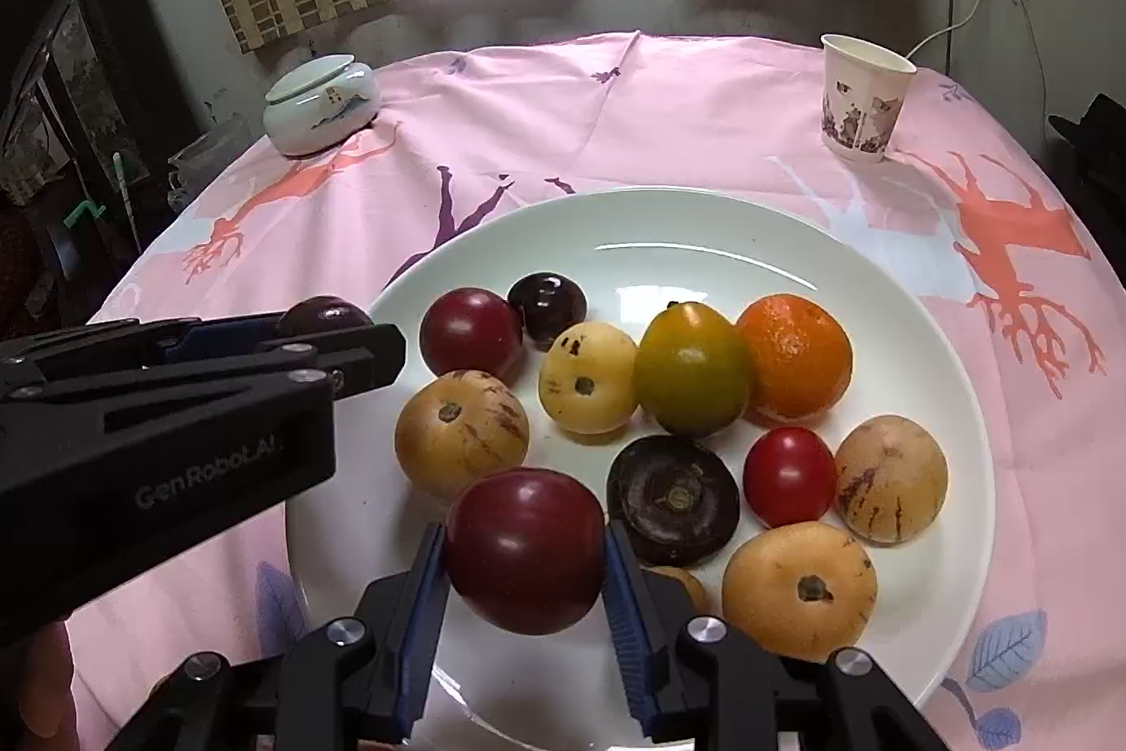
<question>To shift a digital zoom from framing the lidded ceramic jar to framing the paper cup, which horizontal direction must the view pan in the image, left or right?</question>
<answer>right</answer>
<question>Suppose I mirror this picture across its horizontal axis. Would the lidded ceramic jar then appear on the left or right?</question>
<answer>left</answer>
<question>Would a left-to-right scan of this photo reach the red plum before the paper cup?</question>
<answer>yes</answer>
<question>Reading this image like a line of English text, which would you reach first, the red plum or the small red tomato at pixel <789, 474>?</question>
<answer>the red plum</answer>
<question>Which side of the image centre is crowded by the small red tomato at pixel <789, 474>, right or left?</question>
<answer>right</answer>
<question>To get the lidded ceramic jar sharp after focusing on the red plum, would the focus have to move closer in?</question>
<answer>no</answer>
